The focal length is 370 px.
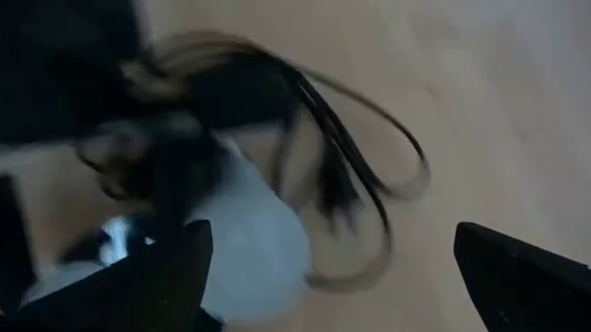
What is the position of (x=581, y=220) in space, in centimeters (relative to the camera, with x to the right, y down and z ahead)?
(19.1, 3.6, 24.5)

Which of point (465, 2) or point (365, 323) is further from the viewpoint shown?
point (465, 2)

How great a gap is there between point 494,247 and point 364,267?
0.147 meters

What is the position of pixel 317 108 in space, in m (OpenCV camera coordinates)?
(0.015, -0.040, 0.256)

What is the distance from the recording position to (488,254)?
89 millimetres

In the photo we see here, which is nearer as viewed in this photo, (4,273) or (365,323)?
(4,273)

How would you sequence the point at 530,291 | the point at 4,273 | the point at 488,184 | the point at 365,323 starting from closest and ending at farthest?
the point at 530,291
the point at 4,273
the point at 365,323
the point at 488,184

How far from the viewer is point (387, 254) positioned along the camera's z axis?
9.07 inches

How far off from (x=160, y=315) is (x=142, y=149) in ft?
0.587

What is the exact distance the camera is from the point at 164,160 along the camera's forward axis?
0.152 m

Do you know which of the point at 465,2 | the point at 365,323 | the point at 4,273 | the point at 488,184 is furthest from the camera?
the point at 465,2

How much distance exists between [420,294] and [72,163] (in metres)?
0.229

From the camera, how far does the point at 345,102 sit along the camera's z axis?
0.853ft

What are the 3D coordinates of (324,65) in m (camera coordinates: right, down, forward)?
(0.021, -0.072, 0.268)

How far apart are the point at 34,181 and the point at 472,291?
24.1 cm

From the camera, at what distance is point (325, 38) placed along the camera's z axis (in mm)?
276

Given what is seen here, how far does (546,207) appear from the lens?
9.74 inches

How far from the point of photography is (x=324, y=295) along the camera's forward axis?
21.9 centimetres

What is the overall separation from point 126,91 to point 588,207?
290 millimetres

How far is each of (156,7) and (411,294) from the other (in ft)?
0.865

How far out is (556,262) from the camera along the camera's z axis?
2.97 inches

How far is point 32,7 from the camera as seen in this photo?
0.123m

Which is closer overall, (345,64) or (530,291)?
(530,291)
